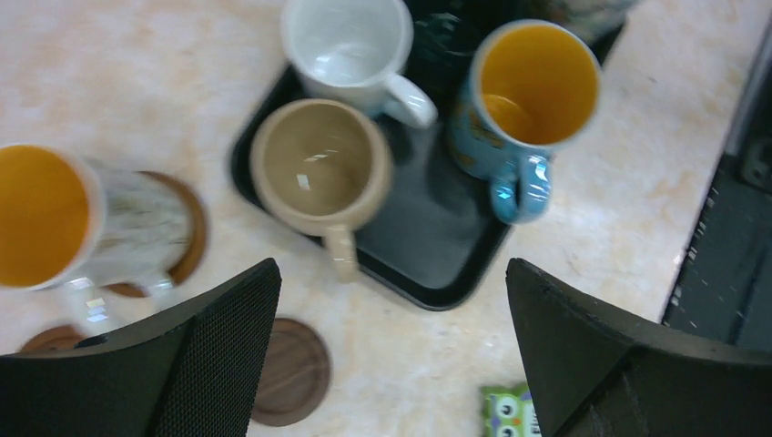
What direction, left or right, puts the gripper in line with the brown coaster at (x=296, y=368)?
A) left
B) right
A) left
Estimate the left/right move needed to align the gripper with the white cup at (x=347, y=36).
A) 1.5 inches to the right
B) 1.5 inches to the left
B) 1.5 inches to the left
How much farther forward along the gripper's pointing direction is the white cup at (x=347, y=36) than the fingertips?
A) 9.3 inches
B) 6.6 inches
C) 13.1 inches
A) 9.3 inches
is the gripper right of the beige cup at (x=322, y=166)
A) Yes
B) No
A) Yes
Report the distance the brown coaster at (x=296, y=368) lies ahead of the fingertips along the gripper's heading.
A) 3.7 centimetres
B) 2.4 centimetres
A) 3.7 centimetres
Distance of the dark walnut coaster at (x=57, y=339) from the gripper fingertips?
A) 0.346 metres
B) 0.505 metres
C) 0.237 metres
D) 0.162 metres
A) 0.346 metres
